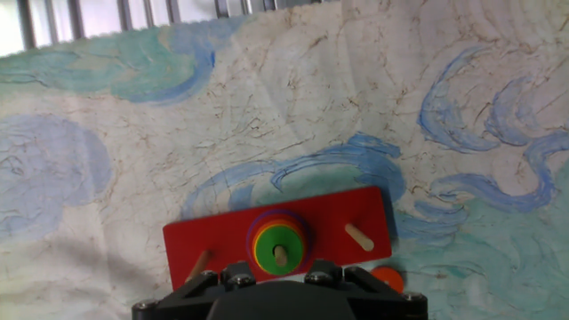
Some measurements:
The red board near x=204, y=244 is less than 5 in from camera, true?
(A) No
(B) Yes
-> A
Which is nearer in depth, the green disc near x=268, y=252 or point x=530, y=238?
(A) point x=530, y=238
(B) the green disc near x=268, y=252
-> B
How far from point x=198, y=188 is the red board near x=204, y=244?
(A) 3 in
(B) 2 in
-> B
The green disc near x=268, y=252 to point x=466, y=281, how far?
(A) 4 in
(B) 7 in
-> B
